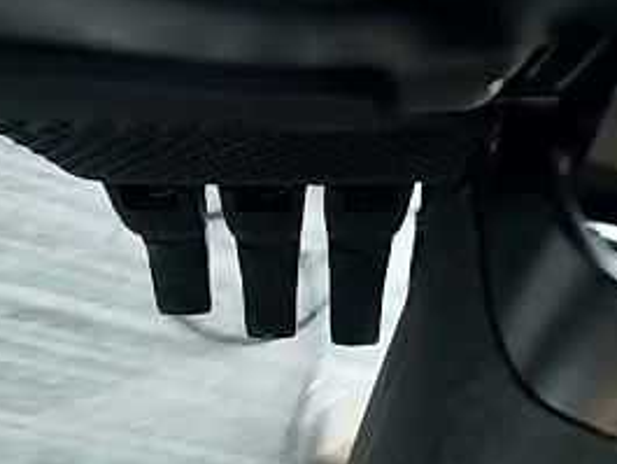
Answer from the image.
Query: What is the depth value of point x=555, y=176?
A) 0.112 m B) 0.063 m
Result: B)
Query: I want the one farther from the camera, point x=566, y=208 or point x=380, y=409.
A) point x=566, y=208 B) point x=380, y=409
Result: B)
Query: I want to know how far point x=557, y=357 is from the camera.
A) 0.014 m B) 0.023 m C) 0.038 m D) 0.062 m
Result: D)
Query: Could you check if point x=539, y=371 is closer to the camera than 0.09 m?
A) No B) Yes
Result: B)
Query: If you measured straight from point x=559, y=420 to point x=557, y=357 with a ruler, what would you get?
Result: 0.006 m
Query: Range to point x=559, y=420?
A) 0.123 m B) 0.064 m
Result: B)
